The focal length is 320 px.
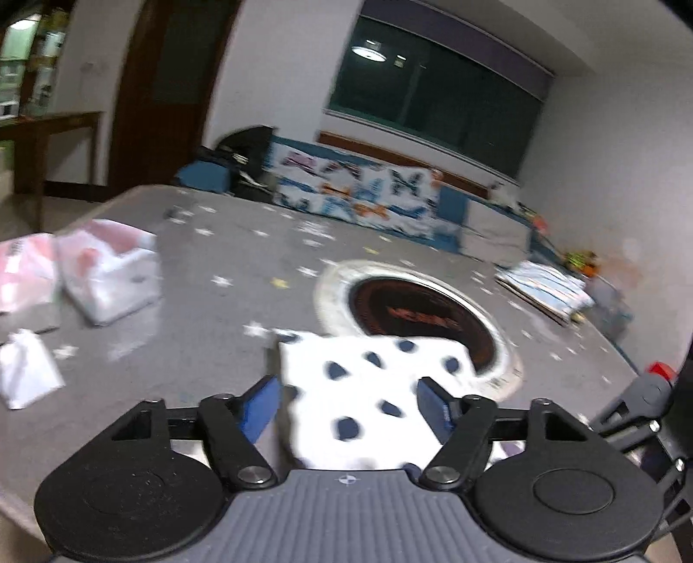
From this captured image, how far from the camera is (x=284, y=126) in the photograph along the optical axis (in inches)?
75.65

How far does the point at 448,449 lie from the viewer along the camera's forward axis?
7.0 centimetres

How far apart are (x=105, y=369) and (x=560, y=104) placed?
3560mm

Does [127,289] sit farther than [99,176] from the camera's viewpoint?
No

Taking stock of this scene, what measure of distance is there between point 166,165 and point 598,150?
338.3 cm

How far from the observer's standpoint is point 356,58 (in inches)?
86.46

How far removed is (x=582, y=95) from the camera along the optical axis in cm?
184.1

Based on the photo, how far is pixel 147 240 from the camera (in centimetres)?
28.0

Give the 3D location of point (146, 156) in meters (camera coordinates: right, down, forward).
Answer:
(-1.559, -1.140, 1.940)

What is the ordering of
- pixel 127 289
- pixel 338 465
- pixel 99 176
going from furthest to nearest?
pixel 99 176
pixel 127 289
pixel 338 465

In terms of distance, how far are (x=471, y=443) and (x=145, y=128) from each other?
8.957ft

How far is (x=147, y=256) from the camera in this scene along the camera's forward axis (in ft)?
0.895

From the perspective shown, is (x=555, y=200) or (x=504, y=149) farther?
(x=504, y=149)

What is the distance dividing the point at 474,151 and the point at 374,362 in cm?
313.6

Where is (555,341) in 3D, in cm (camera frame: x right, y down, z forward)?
(38.7, 6.8, 51.9)

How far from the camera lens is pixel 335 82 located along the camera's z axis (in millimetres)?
2308

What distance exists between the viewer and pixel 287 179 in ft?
5.944

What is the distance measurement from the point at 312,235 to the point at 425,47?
9.144ft

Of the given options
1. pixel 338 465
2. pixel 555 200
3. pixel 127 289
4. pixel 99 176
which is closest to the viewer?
pixel 338 465

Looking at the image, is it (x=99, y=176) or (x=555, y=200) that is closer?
(x=99, y=176)

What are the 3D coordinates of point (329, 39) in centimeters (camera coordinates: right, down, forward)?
(-13.3, -175.4, 160.2)

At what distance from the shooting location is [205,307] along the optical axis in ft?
1.044

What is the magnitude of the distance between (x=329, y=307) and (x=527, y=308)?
457 millimetres
